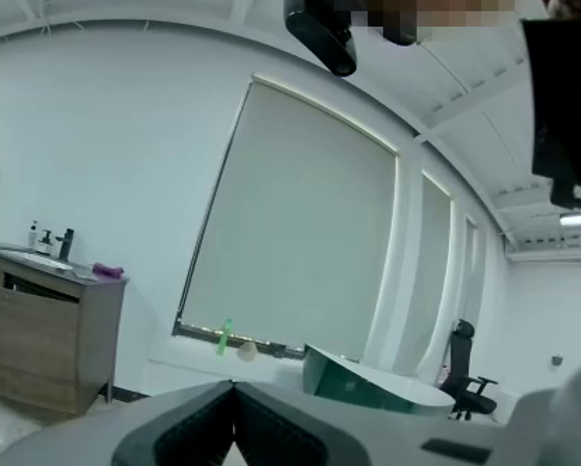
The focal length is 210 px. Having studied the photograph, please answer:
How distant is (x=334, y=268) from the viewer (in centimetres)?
169.2

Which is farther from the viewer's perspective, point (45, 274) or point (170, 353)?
point (170, 353)

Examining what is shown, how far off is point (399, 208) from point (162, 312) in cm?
216.0

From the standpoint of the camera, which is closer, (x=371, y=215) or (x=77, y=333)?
(x=77, y=333)

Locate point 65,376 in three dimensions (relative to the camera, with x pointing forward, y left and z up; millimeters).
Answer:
(364, 775, -488)

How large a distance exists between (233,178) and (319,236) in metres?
0.759

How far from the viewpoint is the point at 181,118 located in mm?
1209

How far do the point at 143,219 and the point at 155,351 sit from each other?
0.770 m

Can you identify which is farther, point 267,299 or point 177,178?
point 267,299

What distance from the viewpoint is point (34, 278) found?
0.384m

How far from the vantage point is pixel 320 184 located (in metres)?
1.762

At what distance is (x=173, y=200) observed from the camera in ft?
3.611

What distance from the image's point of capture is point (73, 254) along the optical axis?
794 millimetres

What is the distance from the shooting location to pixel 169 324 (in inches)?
38.03

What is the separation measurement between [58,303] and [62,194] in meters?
0.842

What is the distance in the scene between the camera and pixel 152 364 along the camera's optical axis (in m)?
0.875

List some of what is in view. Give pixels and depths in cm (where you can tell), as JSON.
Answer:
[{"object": "black office chair", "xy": [465, 368]}, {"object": "green-sided desk", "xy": [354, 376], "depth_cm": 74.8}, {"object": "wide drawn window blind", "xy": [303, 239]}, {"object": "white wall", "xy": [108, 152], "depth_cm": 97.8}, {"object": "wooden cabinet", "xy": [34, 341]}]

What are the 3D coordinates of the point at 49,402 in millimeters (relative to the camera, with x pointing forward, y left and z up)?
(293, 859, -602)
